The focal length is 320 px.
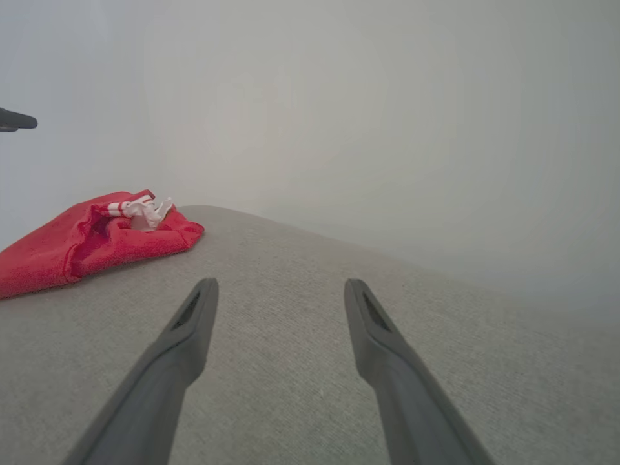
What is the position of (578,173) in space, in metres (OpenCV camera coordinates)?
(0.300, -0.066, 0.382)

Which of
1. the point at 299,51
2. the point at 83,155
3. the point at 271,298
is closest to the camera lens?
the point at 271,298

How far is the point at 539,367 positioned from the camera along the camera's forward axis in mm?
186

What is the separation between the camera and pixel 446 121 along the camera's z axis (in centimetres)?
44.6

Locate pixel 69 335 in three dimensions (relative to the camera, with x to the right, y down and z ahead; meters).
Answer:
(-0.195, 0.083, 0.232)

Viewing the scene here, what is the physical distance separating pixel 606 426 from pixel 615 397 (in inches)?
0.92

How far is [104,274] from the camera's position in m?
0.319

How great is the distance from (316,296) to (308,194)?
382mm

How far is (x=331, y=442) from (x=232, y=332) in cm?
10.4

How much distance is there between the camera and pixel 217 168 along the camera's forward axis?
75.1cm

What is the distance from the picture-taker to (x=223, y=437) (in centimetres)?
15.1

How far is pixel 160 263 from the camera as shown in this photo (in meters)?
0.330

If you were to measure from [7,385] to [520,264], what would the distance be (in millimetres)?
560

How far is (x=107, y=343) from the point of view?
8.71 inches

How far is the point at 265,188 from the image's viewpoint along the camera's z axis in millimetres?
677

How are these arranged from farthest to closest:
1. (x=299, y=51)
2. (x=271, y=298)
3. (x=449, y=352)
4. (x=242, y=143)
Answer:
(x=242, y=143)
(x=299, y=51)
(x=271, y=298)
(x=449, y=352)

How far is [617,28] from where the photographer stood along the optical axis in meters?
0.328

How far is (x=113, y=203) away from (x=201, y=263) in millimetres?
146

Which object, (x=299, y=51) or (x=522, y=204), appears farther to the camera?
(x=299, y=51)

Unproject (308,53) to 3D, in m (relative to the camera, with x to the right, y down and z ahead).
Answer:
(-0.004, -0.285, 0.530)

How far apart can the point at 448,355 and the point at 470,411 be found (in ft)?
0.126

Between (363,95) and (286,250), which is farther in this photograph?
(363,95)

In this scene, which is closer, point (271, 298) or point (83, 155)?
point (271, 298)
